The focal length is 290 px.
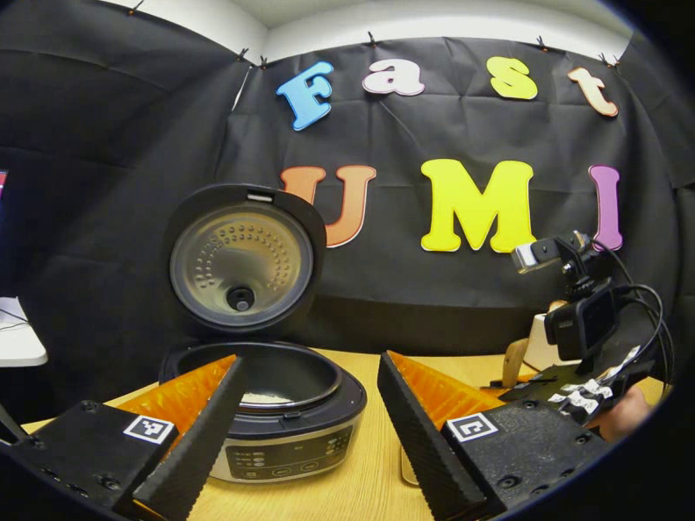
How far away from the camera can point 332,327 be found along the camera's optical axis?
788 mm

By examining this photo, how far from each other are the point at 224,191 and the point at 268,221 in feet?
0.237

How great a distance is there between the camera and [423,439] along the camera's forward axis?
0.251 feet

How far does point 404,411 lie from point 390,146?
2.715ft

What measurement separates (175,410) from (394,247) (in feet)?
2.341

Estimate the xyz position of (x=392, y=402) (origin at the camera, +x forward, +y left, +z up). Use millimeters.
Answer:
(120, -24, -79)

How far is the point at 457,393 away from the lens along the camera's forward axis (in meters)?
0.101

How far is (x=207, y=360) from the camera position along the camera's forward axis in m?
0.297

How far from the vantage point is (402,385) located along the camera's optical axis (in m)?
0.114

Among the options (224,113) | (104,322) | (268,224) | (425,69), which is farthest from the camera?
(224,113)

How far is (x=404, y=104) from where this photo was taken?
75.7 centimetres

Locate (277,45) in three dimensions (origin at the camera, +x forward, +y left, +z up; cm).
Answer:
(102.6, 33.1, 129.8)

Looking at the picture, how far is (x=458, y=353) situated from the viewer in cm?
71.3

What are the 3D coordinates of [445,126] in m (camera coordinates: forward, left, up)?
(0.712, -0.307, 0.444)

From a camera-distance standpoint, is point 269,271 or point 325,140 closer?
point 269,271

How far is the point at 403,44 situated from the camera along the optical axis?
29.44 inches

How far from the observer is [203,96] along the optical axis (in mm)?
789

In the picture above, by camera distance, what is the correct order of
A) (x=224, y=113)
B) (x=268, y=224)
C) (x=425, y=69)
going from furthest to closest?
(x=224, y=113) → (x=425, y=69) → (x=268, y=224)

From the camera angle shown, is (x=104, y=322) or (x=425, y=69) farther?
(x=425, y=69)

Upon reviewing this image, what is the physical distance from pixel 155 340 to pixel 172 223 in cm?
76.0

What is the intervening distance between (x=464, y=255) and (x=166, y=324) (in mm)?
964

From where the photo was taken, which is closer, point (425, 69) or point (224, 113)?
point (425, 69)

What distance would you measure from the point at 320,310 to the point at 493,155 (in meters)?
0.712
